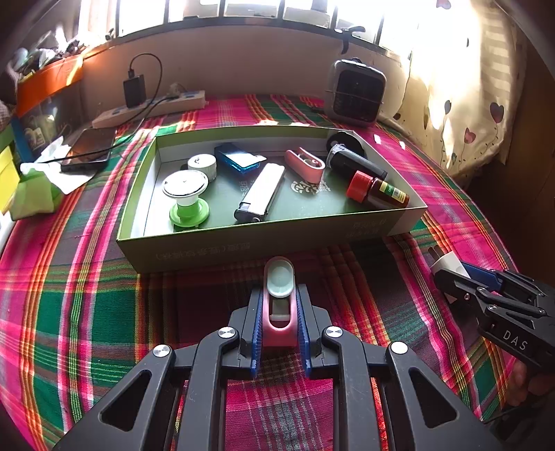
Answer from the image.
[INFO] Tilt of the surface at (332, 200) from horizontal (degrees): 1°
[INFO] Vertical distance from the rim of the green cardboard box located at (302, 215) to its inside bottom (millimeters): 35 millimeters
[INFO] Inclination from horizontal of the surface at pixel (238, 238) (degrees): 88°
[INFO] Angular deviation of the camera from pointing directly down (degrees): 43°
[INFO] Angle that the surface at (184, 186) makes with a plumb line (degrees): 88°
